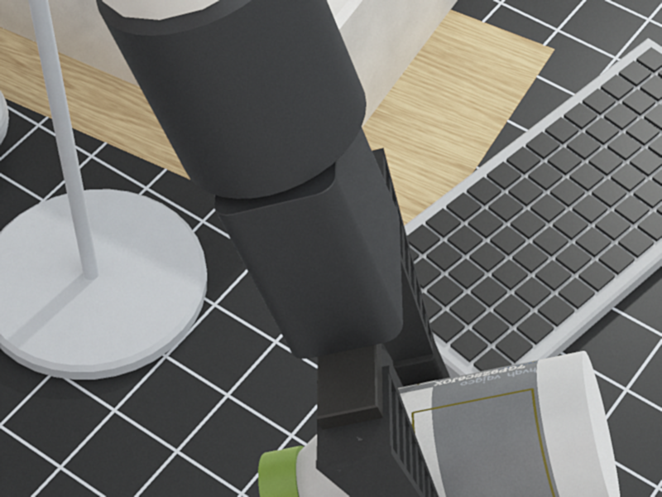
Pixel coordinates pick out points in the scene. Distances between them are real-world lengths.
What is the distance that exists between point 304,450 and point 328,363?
9.5cm

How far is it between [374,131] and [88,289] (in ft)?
0.755

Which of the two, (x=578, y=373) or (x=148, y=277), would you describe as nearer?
(x=578, y=373)

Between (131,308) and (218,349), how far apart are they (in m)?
0.058

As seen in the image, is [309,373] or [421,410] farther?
[309,373]

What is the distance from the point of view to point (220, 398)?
0.955 metres

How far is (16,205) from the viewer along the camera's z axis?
1.047m

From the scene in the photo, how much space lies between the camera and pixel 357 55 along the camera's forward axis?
40.33 inches

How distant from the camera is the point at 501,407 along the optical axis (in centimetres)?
51.1

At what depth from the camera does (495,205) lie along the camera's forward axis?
102.5 cm

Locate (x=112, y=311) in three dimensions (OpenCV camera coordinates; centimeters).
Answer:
(-13.4, 3.8, 97.7)

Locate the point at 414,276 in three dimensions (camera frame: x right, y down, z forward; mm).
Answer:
(28, 9, 535)

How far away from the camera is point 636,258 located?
1002 millimetres

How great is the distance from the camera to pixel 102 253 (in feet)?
3.294

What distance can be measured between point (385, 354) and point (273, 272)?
1.799ft

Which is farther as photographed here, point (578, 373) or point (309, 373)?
point (309, 373)

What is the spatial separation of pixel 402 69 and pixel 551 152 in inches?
5.08

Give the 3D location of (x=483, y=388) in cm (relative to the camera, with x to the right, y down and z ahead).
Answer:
(4.9, 4.5, 51.9)

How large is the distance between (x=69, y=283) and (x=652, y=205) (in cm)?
37.3

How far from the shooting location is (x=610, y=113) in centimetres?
107.4

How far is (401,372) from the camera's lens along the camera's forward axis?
547mm
